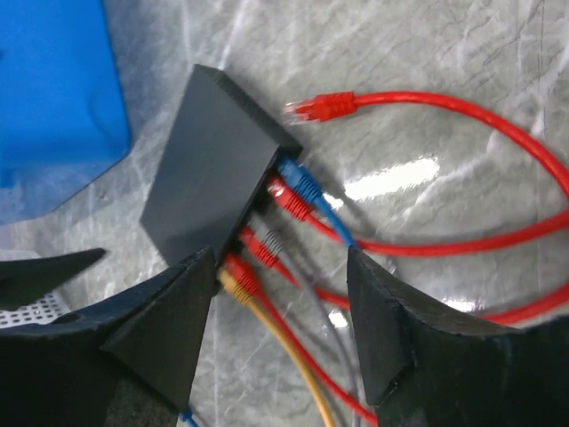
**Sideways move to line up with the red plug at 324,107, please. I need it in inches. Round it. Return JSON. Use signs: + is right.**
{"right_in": 1}

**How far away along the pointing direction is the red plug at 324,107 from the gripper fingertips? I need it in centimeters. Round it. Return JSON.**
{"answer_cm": 9}

